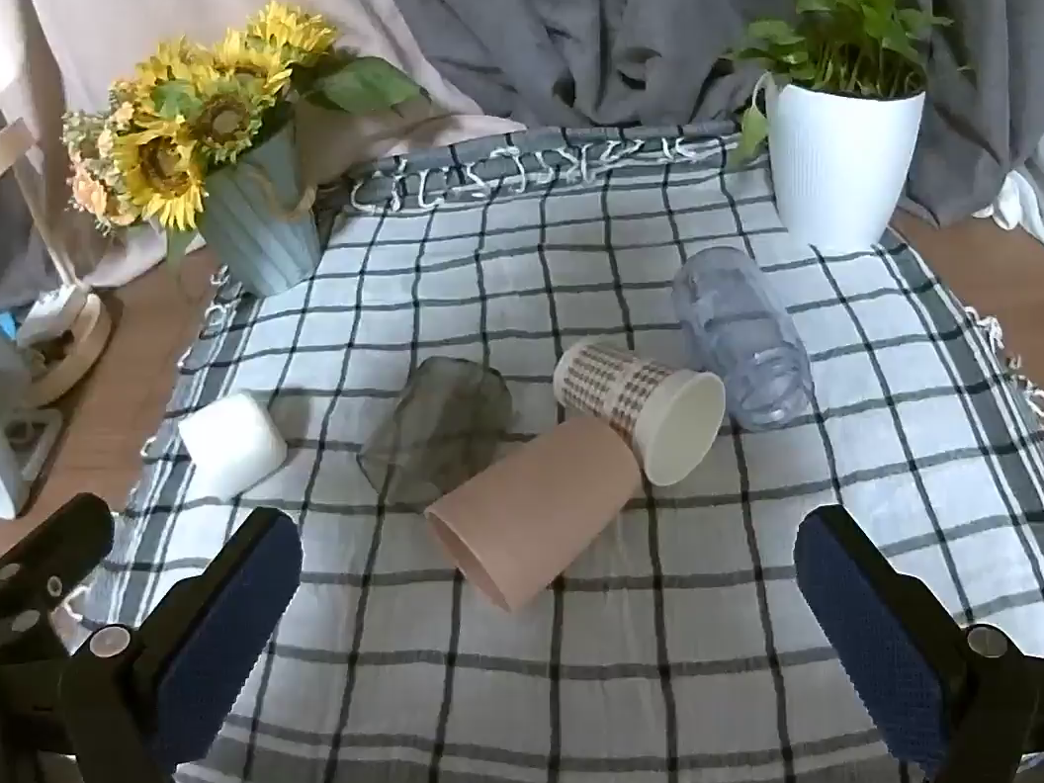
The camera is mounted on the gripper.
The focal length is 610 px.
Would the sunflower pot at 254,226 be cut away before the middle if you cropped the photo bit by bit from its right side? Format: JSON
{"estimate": "no"}

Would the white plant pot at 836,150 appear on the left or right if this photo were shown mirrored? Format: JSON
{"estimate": "left"}

